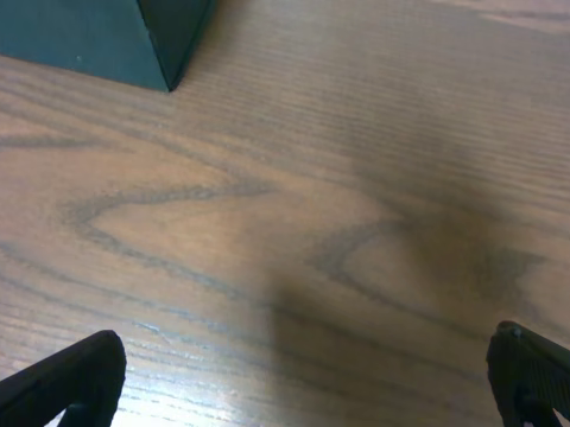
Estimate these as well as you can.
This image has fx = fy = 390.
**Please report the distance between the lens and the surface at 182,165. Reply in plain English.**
The distance between the lens and the surface at 182,165 is 22.9 centimeters.

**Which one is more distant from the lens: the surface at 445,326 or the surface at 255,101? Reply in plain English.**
From the camera's viewpoint, the farther of the surface at 445,326 and the surface at 255,101 is the surface at 255,101.

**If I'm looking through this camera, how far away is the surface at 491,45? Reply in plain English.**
From the viewpoint of this photo, the surface at 491,45 is 26.9 centimeters away.

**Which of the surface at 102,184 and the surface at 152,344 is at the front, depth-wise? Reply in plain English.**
Of the surface at 102,184 and the surface at 152,344, the camera is closer to the surface at 152,344.

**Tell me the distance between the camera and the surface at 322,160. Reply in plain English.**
The range from the camera to the surface at 322,160 is 23.2 centimeters.

